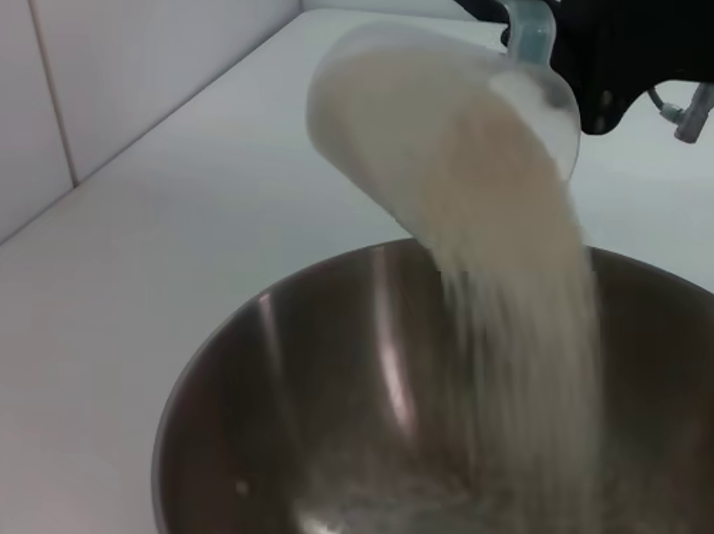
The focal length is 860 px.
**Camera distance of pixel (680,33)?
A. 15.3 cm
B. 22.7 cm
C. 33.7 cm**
C

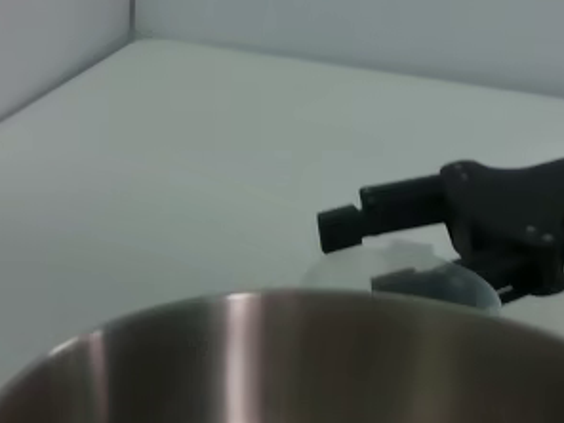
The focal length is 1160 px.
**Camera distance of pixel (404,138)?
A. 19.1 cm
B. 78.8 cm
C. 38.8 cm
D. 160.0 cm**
B

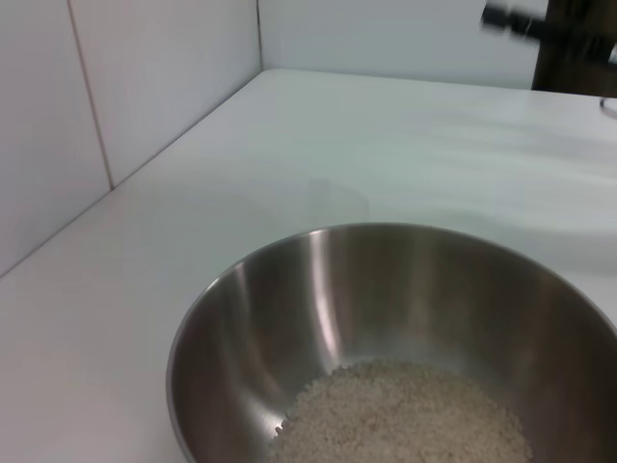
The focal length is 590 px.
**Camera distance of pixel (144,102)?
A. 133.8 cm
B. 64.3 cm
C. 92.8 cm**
B

